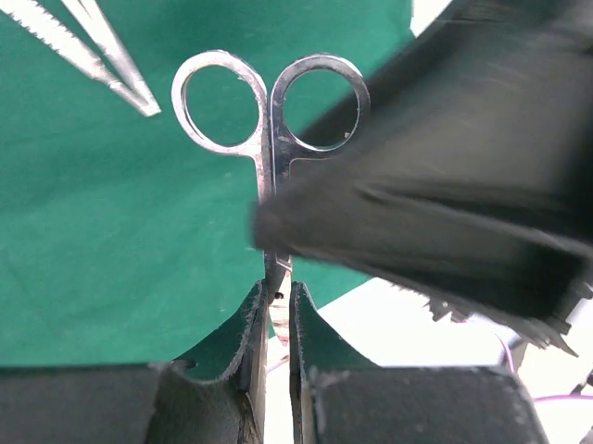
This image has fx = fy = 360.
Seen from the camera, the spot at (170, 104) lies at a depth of 8 inches.
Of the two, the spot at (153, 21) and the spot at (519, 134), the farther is the spot at (153, 21).
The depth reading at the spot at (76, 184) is 7 inches.
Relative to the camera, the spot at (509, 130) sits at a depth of 3 inches.
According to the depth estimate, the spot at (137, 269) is 9 inches from the camera.
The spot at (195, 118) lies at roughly 8 inches from the camera.
